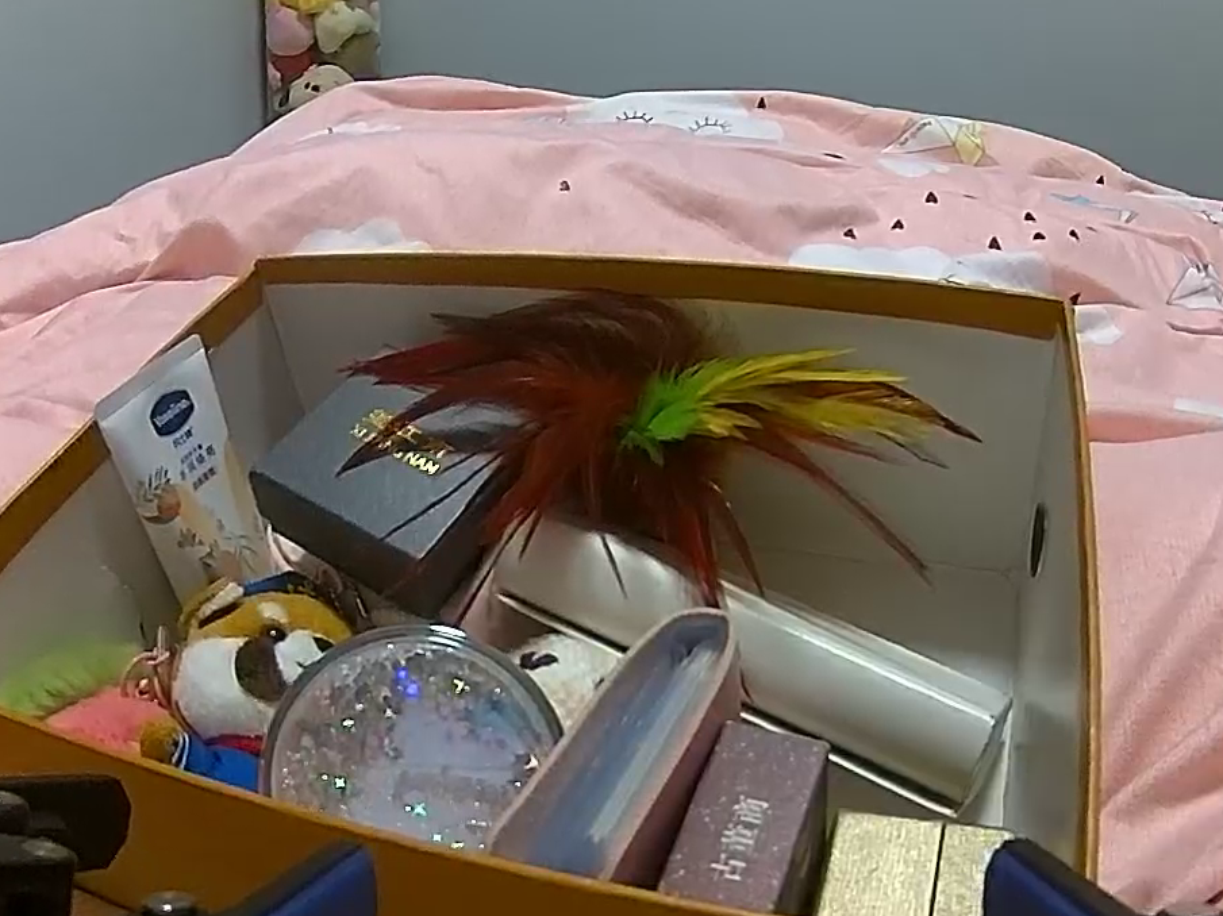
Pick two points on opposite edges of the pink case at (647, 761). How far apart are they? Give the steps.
Physical size: about 2.7 cm
Endpoints: (584, 715), (692, 794)
Apparent size = sqrt((692 - 584)^2 + (794 - 715)^2) = 134 px
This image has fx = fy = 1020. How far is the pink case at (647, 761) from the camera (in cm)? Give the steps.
Depth = focal length * physical size / apparent size = 1020 * 2.7 / 134 = 20.6 cm
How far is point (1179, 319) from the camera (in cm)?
71.0
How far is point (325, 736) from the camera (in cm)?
21.7
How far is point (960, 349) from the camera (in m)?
0.307
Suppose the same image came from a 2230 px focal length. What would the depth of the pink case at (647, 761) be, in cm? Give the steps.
Depth = focal length * physical size / apparent size = 2230 * 2.7 / 134 = 44.9 cm
